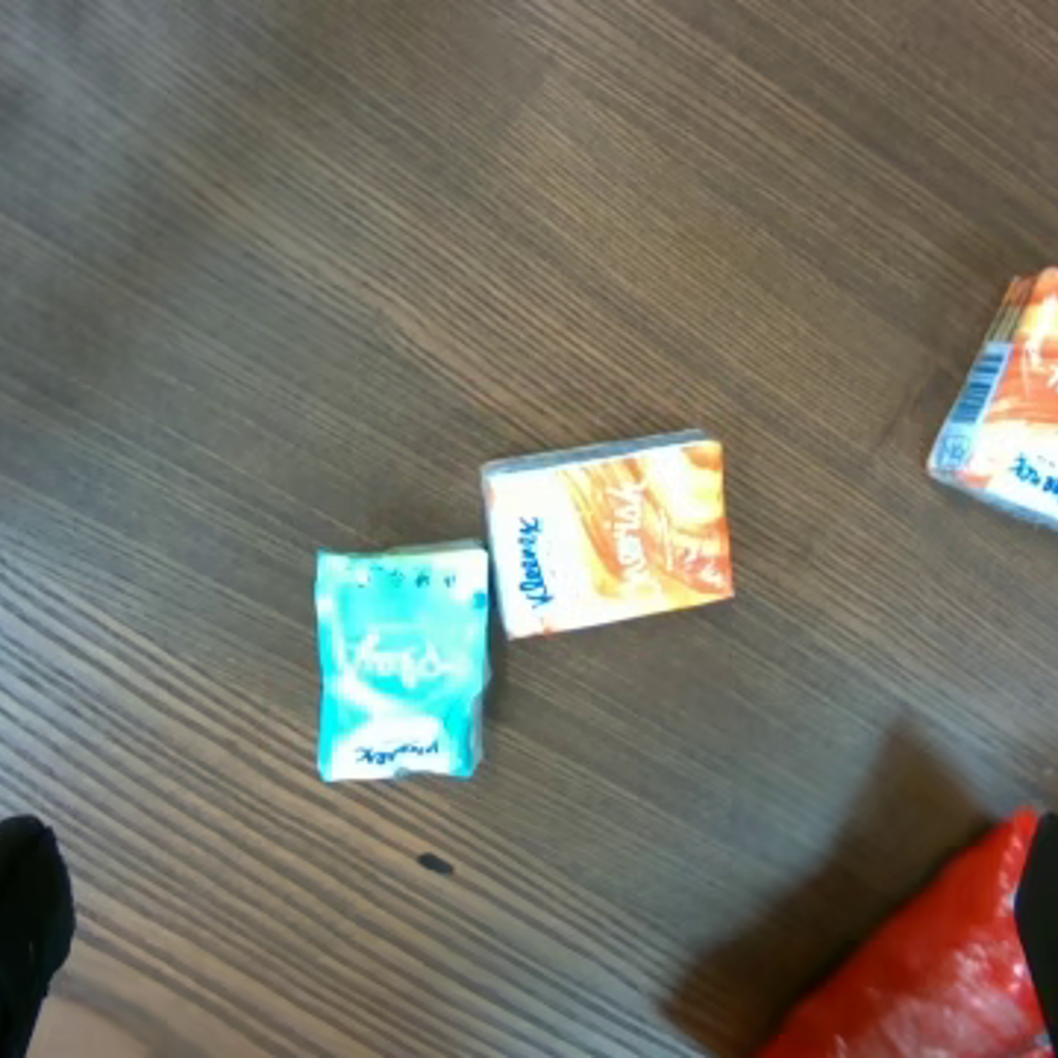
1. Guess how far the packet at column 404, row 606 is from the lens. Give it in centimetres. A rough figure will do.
I'd say 28 cm.
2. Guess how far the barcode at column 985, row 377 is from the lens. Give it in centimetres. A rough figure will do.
I'd say 31 cm.
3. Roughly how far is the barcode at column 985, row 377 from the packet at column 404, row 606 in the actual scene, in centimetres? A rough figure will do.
I'd say 20 cm.
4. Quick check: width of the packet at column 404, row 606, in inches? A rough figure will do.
Best guess: 2 in.
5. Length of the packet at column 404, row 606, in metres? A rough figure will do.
Probably 0.07 m.
